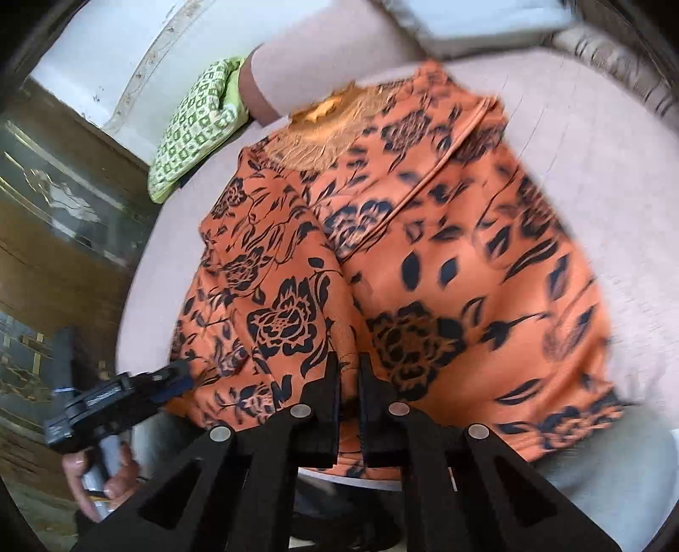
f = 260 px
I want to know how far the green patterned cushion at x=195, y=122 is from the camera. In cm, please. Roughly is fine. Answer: 56 cm.
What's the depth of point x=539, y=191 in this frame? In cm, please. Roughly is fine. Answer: 15 cm.
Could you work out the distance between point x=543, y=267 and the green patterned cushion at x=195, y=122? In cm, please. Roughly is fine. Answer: 85 cm.
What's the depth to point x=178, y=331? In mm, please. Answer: 334 mm.
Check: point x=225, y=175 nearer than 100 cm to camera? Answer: Yes.
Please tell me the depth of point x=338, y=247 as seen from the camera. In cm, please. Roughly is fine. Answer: 24 cm.
